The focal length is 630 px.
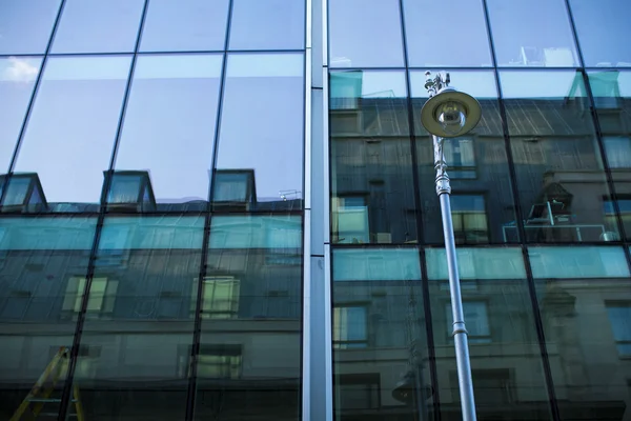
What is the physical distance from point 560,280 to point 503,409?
276cm

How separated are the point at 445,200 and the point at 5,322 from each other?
834 cm

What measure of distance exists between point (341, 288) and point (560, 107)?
636 centimetres

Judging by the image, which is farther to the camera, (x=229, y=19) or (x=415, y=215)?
(x=229, y=19)

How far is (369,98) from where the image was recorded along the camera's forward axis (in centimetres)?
1387

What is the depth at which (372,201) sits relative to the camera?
42.0 ft

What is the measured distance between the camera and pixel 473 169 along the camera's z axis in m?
13.0

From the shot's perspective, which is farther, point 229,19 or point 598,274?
point 229,19

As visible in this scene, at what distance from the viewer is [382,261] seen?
12.1 metres

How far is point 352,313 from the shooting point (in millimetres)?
11656

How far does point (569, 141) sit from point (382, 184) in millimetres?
4128

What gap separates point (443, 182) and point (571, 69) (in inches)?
263

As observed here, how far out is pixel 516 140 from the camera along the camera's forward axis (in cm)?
1331

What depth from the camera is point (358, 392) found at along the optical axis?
1091 centimetres

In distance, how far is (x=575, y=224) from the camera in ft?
40.9

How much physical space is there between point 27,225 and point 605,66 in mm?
12959

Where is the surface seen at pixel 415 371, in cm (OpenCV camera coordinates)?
(177, 282, 1105)

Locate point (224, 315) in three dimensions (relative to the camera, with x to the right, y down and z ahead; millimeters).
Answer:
(-1687, 1940, 11641)

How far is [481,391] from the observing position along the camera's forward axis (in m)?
10.9

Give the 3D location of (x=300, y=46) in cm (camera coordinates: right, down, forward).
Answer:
(-36, -384, 1474)
